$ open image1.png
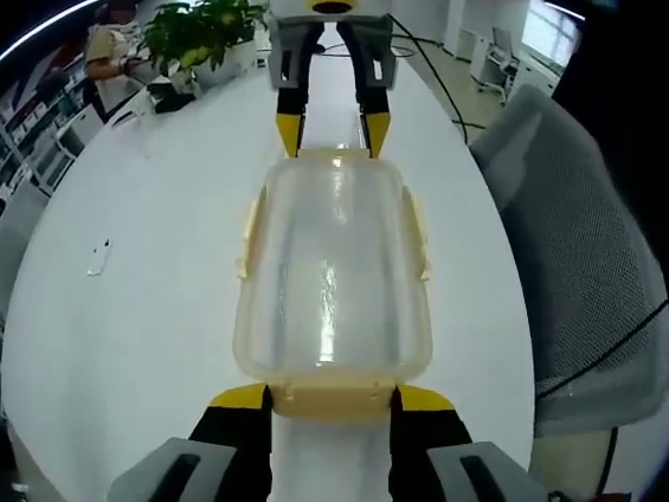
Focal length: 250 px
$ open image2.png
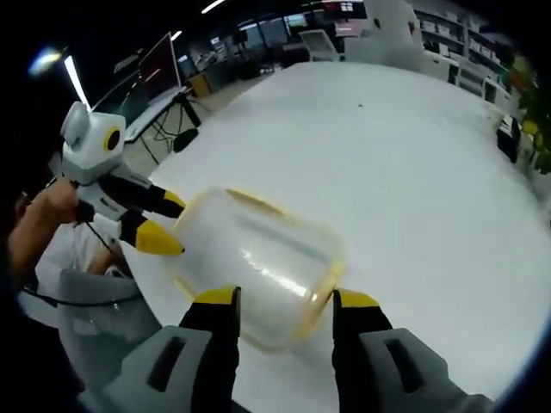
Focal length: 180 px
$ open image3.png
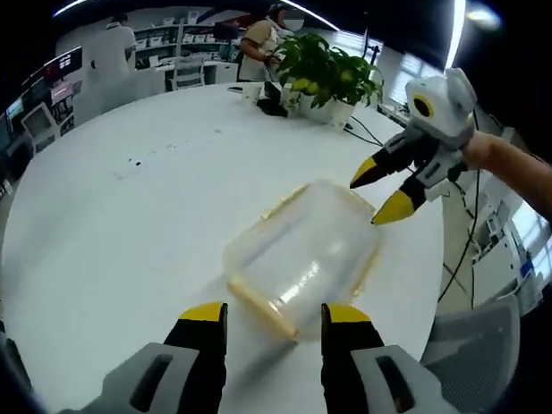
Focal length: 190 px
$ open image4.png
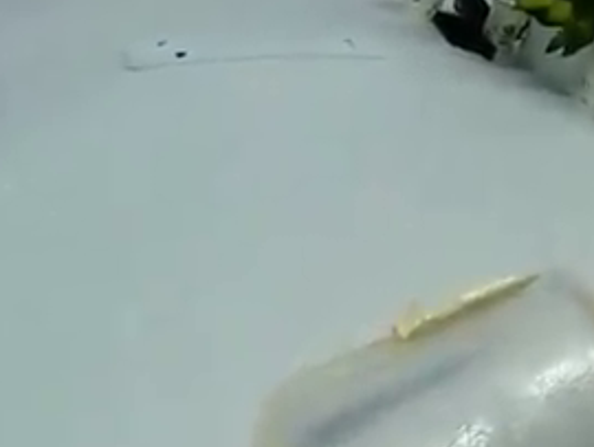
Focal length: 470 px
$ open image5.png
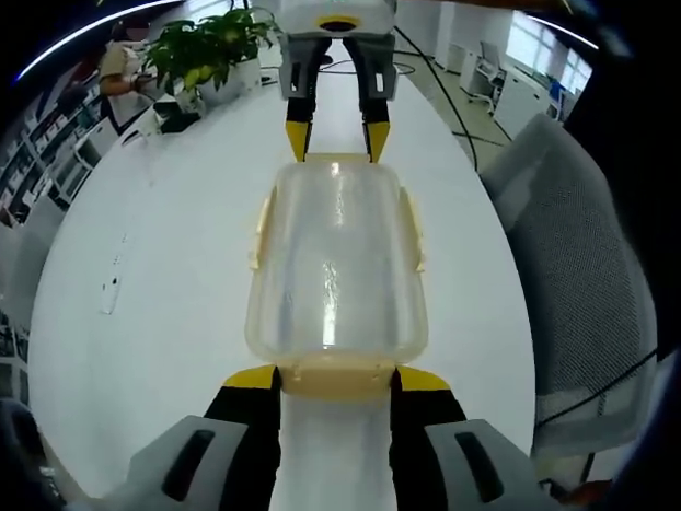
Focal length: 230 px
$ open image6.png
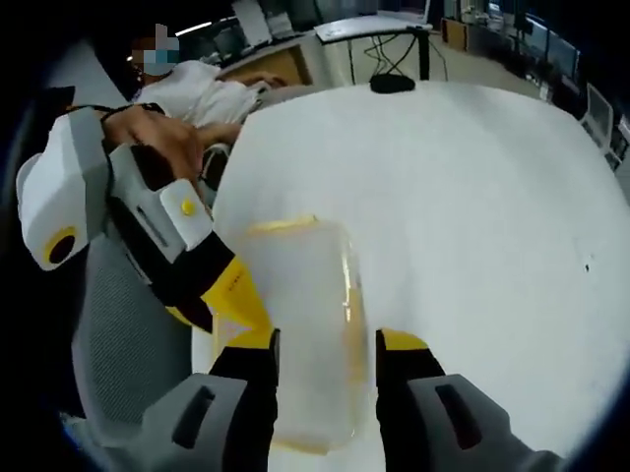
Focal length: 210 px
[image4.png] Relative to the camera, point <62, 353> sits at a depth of 19.5 cm.
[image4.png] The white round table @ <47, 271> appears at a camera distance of 22.6 cm.
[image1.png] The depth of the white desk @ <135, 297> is 23.3 cm.
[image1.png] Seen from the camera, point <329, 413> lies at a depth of 10.3 cm.
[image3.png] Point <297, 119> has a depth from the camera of 59.0 cm.
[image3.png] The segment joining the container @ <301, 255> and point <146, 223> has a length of 21.4 cm.
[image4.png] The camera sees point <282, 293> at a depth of 24.2 cm.
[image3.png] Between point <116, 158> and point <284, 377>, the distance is 47.6 cm.
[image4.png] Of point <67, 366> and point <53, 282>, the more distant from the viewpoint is point <53, 282>.
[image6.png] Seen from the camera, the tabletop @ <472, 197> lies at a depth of 20.0 cm.
